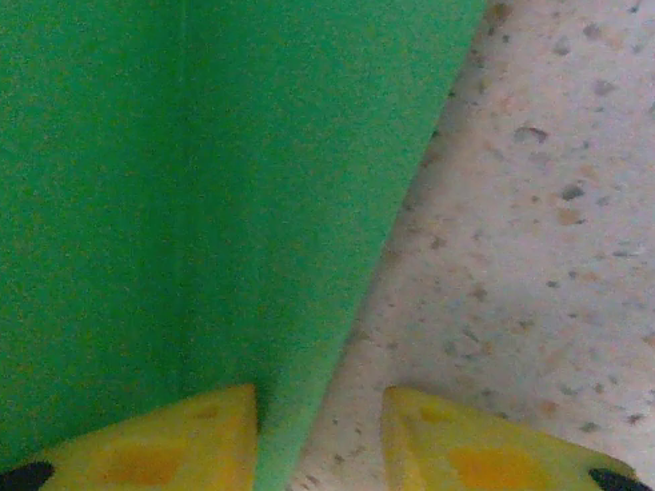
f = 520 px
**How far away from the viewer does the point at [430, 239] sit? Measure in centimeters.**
Approximately 8.9 centimetres.

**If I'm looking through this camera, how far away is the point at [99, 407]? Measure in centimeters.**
Approximately 8.4 centimetres.

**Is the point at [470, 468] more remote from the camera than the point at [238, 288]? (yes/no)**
No

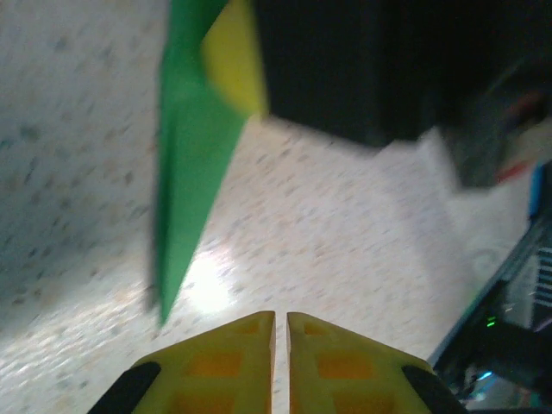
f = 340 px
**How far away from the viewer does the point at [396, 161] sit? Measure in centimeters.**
Approximately 22.6 centimetres.

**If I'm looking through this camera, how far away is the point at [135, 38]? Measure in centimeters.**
Approximately 10.6 centimetres.

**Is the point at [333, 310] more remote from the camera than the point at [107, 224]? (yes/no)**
Yes

